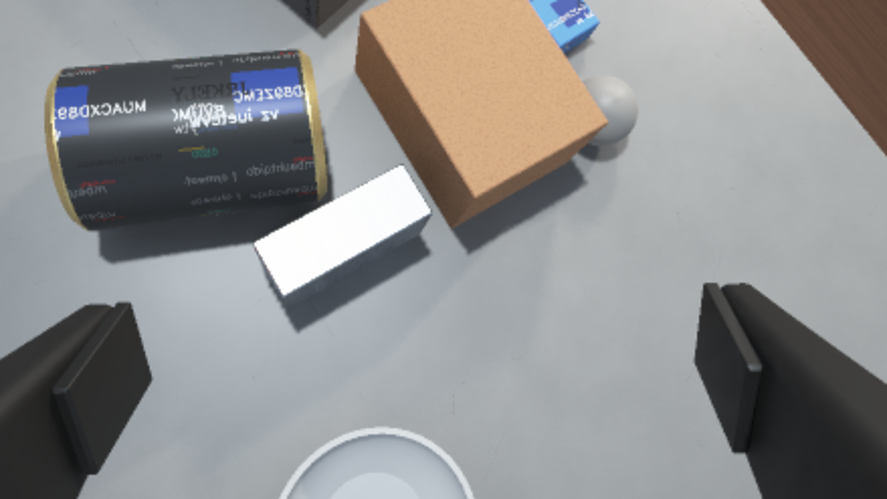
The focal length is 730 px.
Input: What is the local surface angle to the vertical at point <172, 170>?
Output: Roughly 49 deg.
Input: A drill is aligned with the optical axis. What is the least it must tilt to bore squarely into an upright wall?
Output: Roughly 76 deg.
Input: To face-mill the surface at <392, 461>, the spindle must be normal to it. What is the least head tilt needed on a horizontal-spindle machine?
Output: Roughly 55 deg.
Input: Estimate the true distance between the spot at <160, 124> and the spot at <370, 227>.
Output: Roughly 99 mm.
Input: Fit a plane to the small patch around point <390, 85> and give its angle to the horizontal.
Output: Roughly 90 deg.
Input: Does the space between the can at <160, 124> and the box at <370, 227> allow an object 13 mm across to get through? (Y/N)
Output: N.
